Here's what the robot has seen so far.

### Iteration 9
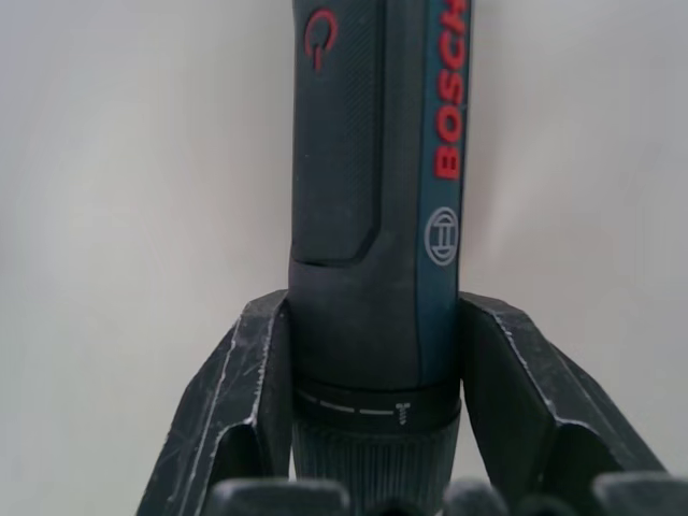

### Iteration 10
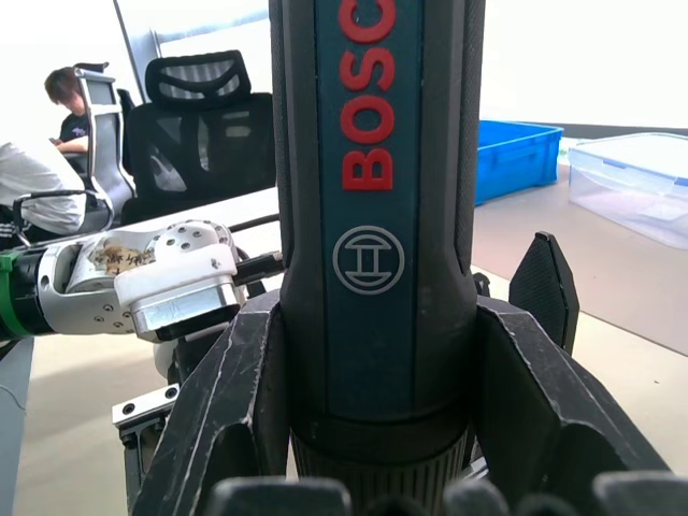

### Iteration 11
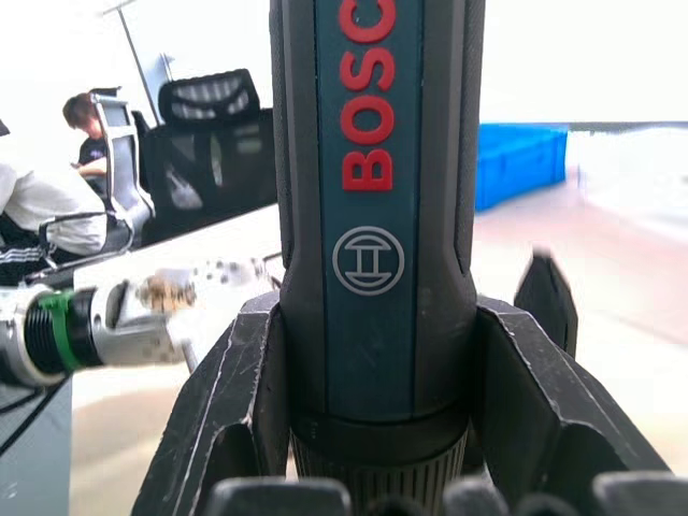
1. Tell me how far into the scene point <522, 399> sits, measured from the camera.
Point <522, 399> lies at roughly 2.4 inches from the camera.
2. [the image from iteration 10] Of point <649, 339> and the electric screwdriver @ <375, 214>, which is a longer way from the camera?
Of point <649, 339> and the electric screwdriver @ <375, 214>, the one with the larger depth is point <649, 339>.
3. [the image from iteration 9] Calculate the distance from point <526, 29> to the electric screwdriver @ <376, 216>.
The segment joining point <526, 29> and the electric screwdriver @ <376, 216> has a length of 2.2 inches.
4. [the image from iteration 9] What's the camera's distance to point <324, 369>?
The camera sees point <324, 369> at a depth of 3.1 inches.
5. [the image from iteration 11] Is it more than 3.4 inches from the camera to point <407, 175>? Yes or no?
No.
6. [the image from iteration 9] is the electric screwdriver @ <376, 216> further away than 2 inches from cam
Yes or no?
Yes.
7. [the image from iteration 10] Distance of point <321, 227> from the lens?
The camera depth at point <321, 227> is 2.6 inches.
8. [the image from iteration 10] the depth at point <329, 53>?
Seen from the camera, point <329, 53> lies at a depth of 2.4 inches.
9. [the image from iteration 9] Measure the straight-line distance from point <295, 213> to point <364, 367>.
Measured in 3D, the distance from point <295, 213> to point <364, 367> is 1.2 inches.
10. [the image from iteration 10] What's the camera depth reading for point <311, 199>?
The distance between the lens and point <311, 199> is 2.6 inches.
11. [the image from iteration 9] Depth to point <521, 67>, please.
Along the camera's viewing axis, point <521, 67> is 3.5 inches out.
